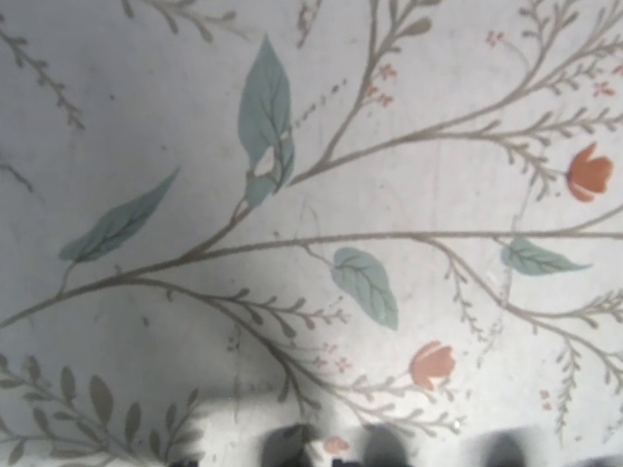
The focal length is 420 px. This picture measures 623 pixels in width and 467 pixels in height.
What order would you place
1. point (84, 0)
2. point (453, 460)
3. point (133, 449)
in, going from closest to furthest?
point (84, 0)
point (133, 449)
point (453, 460)

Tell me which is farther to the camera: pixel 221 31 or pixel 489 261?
pixel 489 261

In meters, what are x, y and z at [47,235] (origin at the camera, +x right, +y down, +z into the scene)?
(-0.051, 0.000, 0.076)

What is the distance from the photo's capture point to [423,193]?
9.2 cm

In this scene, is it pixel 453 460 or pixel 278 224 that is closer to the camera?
pixel 278 224

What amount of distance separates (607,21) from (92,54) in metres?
0.10

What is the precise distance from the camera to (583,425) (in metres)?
0.12

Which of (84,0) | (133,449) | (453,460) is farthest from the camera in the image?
(453,460)

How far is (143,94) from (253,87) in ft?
0.07

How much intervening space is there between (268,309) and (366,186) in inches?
1.25

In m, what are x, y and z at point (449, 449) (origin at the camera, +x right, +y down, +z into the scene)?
(0.034, 0.052, 0.111)

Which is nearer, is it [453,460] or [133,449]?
[133,449]

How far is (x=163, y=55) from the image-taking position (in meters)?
0.07

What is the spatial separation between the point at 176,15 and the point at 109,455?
89mm

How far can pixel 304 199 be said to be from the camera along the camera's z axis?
0.09m

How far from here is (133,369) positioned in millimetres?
87

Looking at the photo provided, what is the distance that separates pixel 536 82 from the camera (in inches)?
3.61

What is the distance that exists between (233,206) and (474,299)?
0.06 m

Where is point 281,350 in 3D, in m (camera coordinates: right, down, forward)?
(-0.007, 0.025, 0.094)

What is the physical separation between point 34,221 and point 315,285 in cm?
5.8

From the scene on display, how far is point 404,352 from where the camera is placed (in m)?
0.10

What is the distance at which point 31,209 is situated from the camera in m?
0.07

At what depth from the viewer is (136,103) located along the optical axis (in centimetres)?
7.4
